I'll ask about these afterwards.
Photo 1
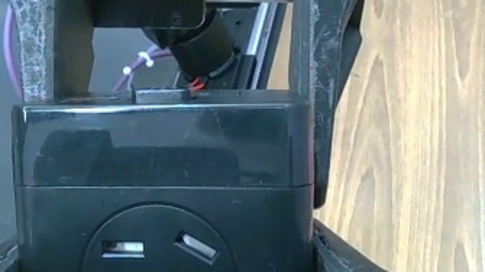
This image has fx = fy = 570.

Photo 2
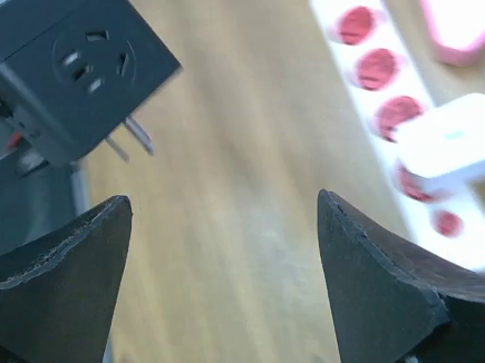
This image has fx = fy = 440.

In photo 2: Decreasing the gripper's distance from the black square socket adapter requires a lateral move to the left.
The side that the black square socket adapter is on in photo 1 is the left.
